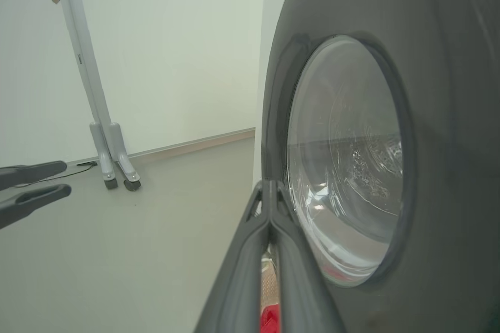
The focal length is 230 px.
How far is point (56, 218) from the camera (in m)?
0.758
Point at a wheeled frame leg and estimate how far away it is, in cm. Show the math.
Position in the image: (107, 170)
Edge pixels: (94, 121), (112, 188)
Size in the image = sqrt((112 - 94)**2 + (188 - 121)**2) = 69 px
Physical size ~ 28.1 cm
Depth = focal length * physical size / size in the image = 230 * 28.1 / 69 = 93.7 cm
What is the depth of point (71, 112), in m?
0.877
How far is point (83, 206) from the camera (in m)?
0.814
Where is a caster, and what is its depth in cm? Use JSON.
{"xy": [132, 185], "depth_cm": 90.4}
